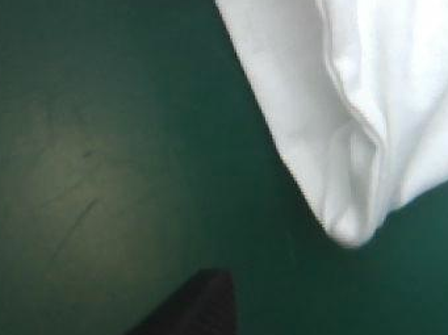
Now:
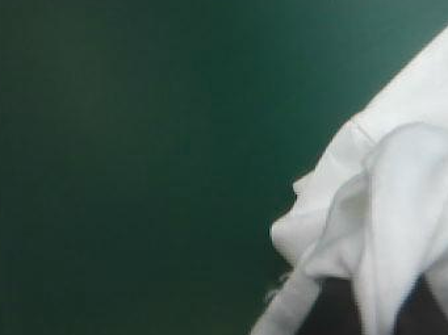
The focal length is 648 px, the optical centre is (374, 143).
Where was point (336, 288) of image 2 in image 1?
on the gripper
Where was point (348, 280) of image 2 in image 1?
on the gripper
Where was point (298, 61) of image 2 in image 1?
out of view
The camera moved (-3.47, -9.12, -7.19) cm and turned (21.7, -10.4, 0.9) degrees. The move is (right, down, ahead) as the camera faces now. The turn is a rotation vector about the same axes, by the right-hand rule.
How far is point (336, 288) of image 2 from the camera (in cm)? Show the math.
Same point in image 1: it moves with the camera, so can't triangulate
Depth: about 10.6 cm
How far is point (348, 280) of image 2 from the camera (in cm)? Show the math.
Same point in image 1: it moves with the camera, so can't triangulate
Depth: about 10.9 cm
